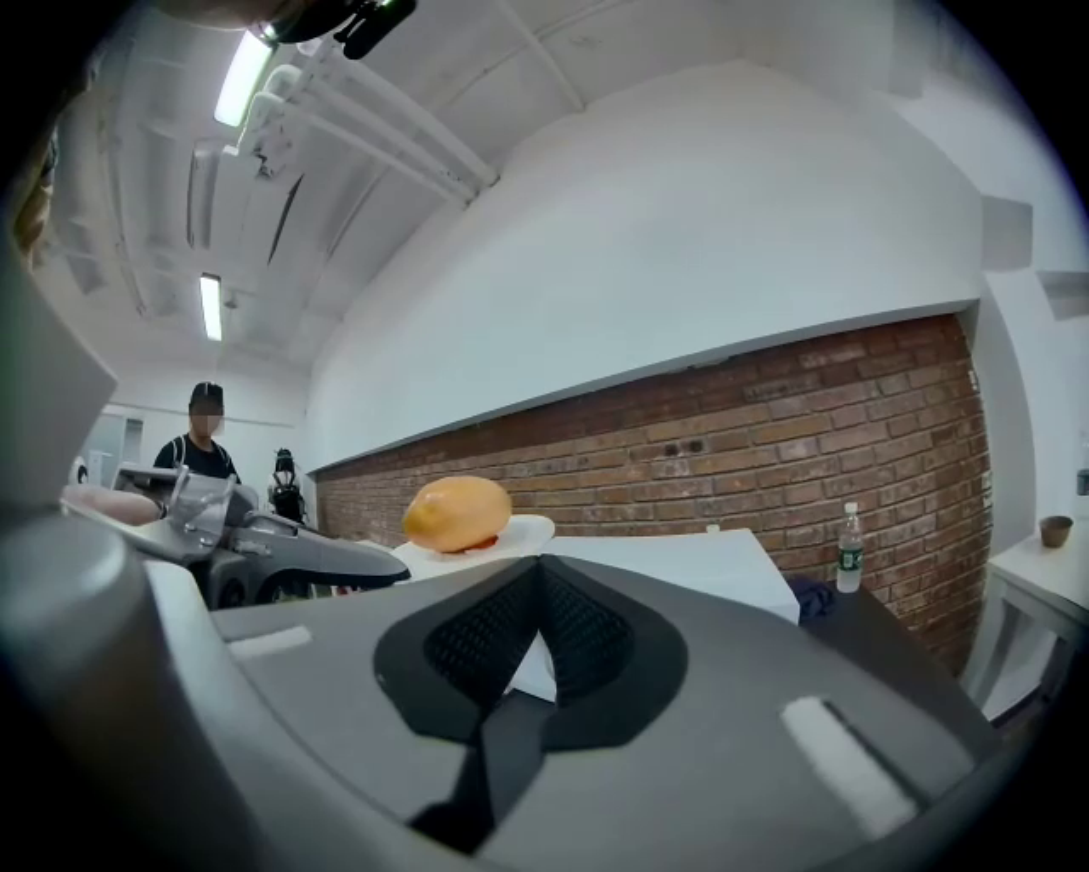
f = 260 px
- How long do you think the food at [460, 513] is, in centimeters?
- 8.6cm
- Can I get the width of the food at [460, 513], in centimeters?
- 6.1cm
